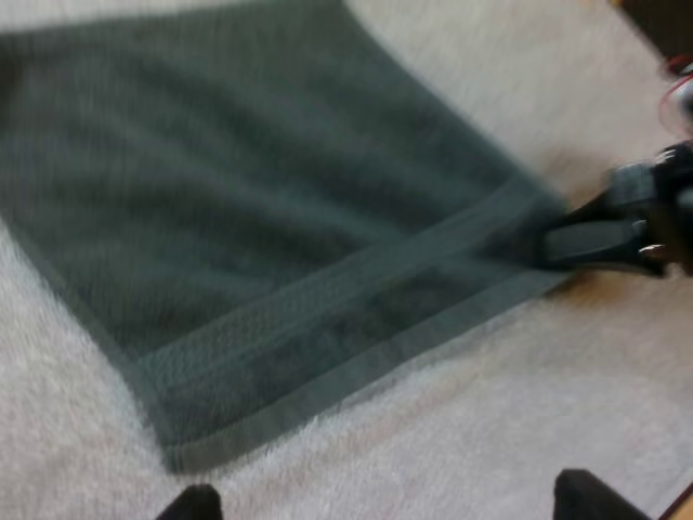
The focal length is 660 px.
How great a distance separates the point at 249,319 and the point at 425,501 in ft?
0.404

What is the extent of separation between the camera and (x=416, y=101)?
1.418 feet

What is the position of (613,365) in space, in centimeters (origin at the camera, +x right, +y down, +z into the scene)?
(15.3, 5.7, 40.0)

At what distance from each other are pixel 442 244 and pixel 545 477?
14.0cm

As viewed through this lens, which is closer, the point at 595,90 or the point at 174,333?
the point at 174,333

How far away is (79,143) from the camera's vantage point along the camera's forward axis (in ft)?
1.093

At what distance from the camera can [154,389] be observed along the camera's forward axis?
0.299 metres

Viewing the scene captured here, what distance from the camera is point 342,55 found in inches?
16.72

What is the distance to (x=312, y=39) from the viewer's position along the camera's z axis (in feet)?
1.380

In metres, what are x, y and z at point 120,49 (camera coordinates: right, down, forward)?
(-0.131, -0.122, 0.364)

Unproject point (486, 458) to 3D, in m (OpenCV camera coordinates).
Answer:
(0.066, 0.098, 0.346)

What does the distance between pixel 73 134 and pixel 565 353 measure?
296mm

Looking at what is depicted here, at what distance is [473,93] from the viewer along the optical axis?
45.7 centimetres

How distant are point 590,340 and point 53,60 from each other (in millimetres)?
341

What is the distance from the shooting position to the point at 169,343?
0.310 m

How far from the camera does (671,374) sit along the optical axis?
41.1cm

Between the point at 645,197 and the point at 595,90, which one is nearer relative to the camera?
the point at 645,197

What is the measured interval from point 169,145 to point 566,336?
253 mm

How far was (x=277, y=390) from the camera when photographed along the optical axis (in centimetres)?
31.8

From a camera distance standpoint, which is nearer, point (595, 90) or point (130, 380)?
point (130, 380)

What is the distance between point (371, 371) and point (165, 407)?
0.104 m
